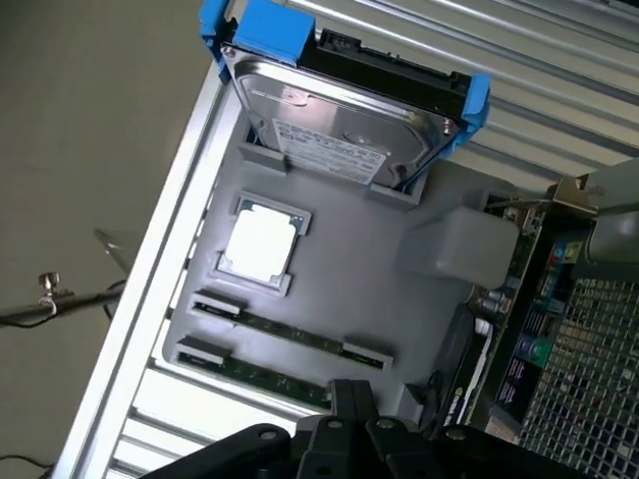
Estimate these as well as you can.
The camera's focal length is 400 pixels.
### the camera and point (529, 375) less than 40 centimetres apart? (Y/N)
Y

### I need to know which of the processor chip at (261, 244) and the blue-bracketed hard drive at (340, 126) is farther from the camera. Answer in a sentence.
Of the processor chip at (261, 244) and the blue-bracketed hard drive at (340, 126), the camera is farther from the processor chip.

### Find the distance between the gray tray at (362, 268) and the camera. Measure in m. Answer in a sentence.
The gray tray at (362, 268) appears at a camera distance of 0.296 metres.

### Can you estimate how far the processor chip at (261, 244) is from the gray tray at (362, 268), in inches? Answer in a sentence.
In the real scene, the gray tray at (362, 268) and the processor chip at (261, 244) are separated by 3.0 inches, point to point.

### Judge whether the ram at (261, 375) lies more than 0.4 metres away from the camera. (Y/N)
N

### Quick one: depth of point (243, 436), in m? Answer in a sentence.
The range from the camera to point (243, 436) is 0.100 metres.

